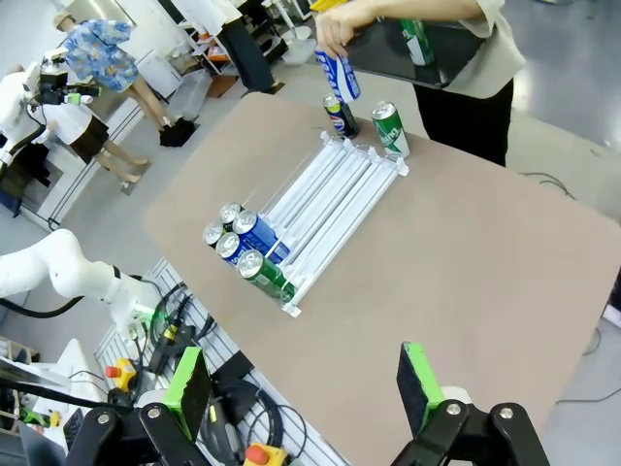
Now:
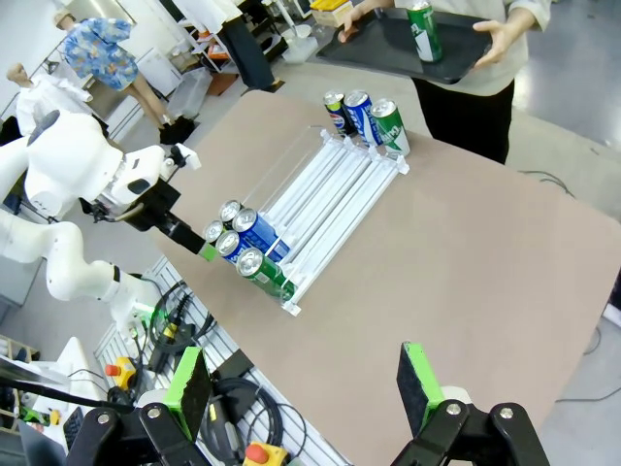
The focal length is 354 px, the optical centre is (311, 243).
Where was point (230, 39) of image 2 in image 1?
[230, 41]
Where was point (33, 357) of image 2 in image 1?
[33, 359]
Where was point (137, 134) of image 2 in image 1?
[137, 136]
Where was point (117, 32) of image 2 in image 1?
[117, 34]
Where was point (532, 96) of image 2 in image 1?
[531, 98]
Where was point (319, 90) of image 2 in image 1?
[319, 92]
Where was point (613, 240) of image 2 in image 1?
[612, 241]
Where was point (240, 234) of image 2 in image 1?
[240, 236]
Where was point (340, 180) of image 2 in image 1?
[339, 182]
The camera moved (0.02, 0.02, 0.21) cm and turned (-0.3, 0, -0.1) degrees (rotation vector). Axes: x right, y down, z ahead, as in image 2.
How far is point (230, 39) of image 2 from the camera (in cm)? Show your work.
In image 1: (230, 41)
Lens distortion: too large to triangulate
Estimated depth ~ 229.4 cm
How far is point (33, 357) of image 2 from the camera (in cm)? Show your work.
In image 1: (33, 359)
Lens distortion: too large to triangulate
Estimated depth ~ 277.8 cm
